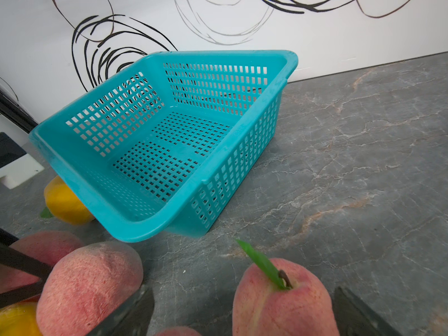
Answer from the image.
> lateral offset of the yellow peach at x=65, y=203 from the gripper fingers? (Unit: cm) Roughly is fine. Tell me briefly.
24 cm to the left, more or less.
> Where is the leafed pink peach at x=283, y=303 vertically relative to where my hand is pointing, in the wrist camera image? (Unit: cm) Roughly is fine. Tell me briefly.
3 cm down.
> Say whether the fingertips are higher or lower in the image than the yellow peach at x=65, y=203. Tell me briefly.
In the image, the fingertips appear lower than the yellow peach at x=65, y=203.
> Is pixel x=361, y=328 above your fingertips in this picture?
No.
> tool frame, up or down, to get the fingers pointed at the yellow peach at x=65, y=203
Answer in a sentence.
Move down.
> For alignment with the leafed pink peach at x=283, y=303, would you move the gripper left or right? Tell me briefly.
Easy: right.
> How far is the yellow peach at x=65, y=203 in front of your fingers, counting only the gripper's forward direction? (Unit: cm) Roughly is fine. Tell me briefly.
Roughly 14 cm.
